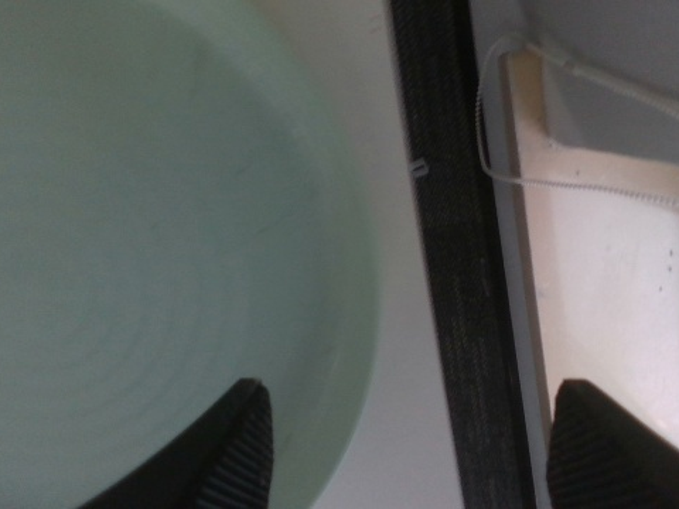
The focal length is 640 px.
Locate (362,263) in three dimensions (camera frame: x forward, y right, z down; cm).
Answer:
(18.1, 0.7, 0.3)

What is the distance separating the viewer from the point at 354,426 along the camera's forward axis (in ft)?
0.637

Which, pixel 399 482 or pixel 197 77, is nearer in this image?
pixel 197 77

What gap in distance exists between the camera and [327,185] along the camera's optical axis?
0.176m

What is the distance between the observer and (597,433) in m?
0.094

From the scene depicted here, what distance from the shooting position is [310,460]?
0.197 m

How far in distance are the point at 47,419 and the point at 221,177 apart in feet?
0.284

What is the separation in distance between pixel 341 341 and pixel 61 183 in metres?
0.087

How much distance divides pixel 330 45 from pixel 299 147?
2.8cm

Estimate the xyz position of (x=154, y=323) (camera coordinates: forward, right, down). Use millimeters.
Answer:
(183, -51, 19)

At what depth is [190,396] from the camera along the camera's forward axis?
189 millimetres

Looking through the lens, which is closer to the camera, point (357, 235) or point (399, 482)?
point (357, 235)

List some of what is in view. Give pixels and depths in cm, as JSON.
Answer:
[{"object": "pale mint green bowl", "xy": [123, 269], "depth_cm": 17.9}]

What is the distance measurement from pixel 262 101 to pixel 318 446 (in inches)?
4.05

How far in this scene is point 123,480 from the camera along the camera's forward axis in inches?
3.25

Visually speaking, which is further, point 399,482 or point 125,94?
point 399,482

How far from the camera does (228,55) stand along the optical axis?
0.170m

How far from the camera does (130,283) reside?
0.590 ft
